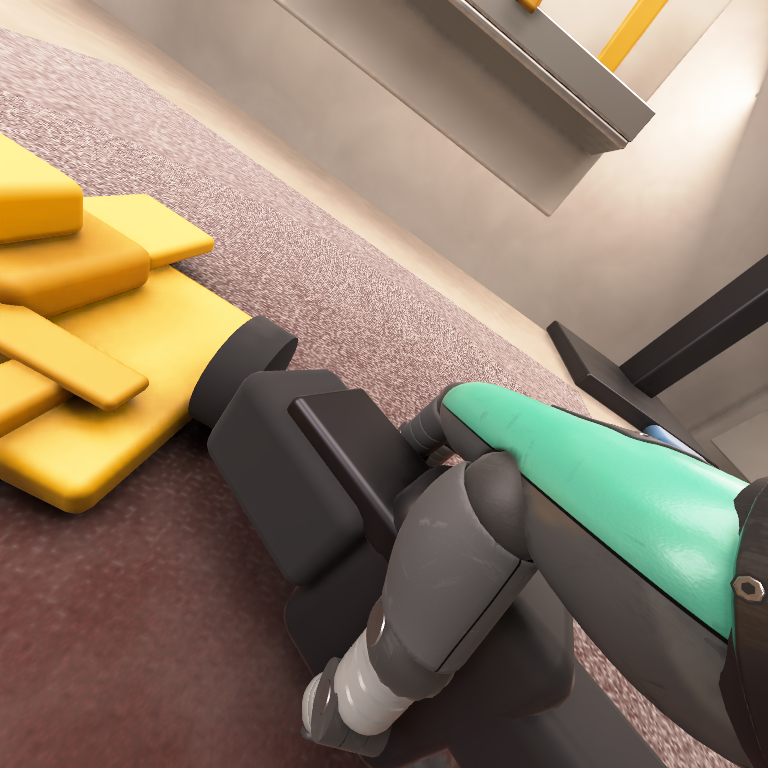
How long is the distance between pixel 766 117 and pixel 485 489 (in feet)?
7.511

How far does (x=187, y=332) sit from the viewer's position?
0.833 ft

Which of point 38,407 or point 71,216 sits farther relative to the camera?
point 71,216

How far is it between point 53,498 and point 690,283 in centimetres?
240.9

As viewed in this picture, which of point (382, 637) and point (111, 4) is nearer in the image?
point (382, 637)

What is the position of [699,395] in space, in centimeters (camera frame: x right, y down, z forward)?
(193.1, 7.0, 198.6)

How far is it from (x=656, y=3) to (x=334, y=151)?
1412 mm

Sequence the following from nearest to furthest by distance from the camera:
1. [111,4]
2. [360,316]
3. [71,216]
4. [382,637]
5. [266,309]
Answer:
1. [382,637]
2. [71,216]
3. [266,309]
4. [360,316]
5. [111,4]

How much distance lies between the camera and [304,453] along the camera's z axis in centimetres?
14.6

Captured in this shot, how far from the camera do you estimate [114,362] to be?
0.184 m

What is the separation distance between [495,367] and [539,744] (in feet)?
1.923

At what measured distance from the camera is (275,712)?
0.518 ft

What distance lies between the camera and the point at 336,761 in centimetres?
15.8

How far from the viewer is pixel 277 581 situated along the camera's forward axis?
0.643ft

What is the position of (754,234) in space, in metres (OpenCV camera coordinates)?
(1.758, -0.709, 1.539)

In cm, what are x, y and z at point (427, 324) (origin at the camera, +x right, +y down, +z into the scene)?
(8.2, -11.3, 61.3)

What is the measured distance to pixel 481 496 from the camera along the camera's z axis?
0.292 feet

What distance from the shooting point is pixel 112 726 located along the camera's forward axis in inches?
5.15

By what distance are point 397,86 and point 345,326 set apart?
0.917 metres

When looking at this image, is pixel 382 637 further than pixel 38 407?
No

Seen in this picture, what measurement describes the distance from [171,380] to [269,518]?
0.415 feet

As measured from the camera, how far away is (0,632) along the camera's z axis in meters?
0.132

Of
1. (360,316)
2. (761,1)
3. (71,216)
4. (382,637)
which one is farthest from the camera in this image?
(761,1)
